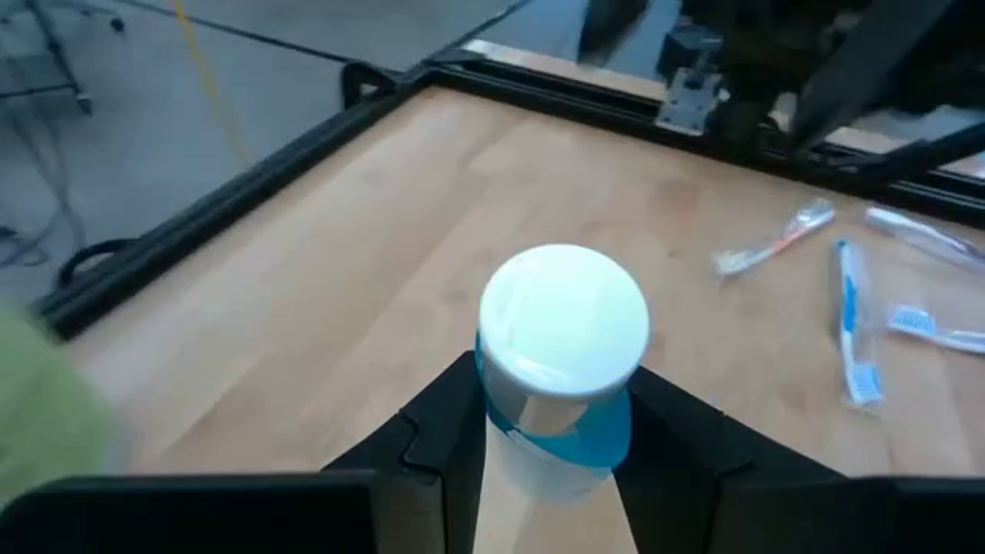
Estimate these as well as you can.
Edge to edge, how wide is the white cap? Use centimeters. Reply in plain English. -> Best guess: 2.3 centimetres.
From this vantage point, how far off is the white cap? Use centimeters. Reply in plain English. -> About 7.0 centimetres.
